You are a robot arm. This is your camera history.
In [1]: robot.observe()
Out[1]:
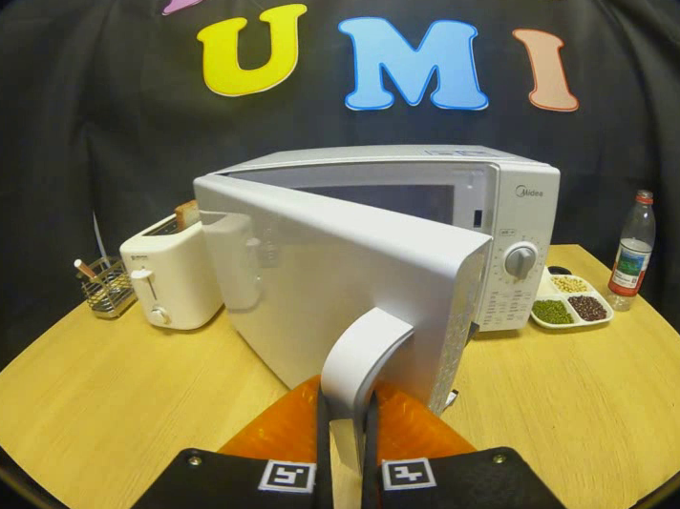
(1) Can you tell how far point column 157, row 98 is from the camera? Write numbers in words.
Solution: Six hundred seventy-five millimetres
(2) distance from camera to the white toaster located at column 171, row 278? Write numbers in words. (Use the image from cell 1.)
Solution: Three hundred ninety-six millimetres
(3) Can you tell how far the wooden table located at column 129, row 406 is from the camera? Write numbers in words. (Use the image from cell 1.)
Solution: Two hundred eighty millimetres
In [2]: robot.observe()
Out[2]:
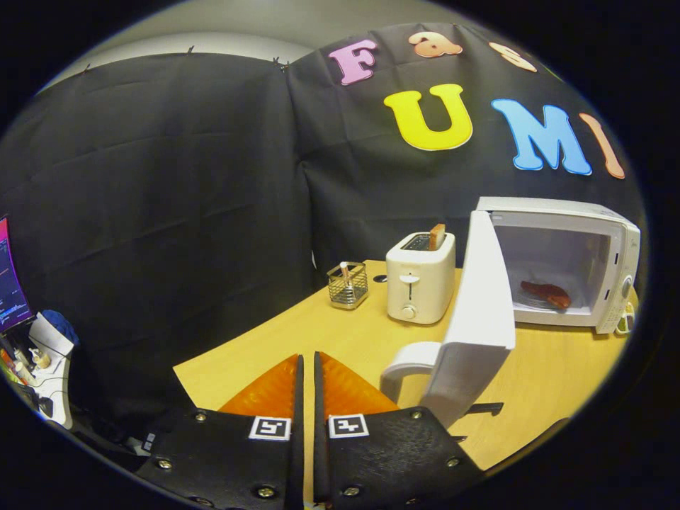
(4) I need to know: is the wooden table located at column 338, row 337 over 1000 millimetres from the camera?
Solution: No
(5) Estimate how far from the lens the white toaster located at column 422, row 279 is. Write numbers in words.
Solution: Four hundred two millimetres
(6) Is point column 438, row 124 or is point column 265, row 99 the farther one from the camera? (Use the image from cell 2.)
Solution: Point column 265, row 99
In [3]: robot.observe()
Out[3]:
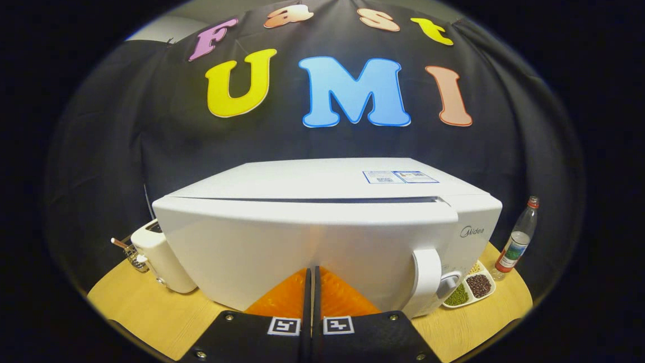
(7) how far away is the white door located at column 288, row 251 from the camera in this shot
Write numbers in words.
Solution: One hundred thirty-one millimetres
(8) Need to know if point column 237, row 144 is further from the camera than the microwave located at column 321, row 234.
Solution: Yes
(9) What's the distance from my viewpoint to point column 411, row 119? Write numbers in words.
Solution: Five hundred twenty-three millimetres
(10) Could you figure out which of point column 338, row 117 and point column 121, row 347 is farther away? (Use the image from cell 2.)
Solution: Point column 338, row 117
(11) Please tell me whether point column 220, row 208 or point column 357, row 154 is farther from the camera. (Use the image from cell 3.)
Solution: Point column 357, row 154
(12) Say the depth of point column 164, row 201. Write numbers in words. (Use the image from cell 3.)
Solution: One hundred fifty-three millimetres
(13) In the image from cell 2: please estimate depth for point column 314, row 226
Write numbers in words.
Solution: One thousand sixty-one millimetres
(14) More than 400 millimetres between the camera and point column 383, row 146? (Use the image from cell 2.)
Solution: Yes
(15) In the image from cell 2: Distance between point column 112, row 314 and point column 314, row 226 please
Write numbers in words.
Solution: Nine hundred twenty-eight millimetres
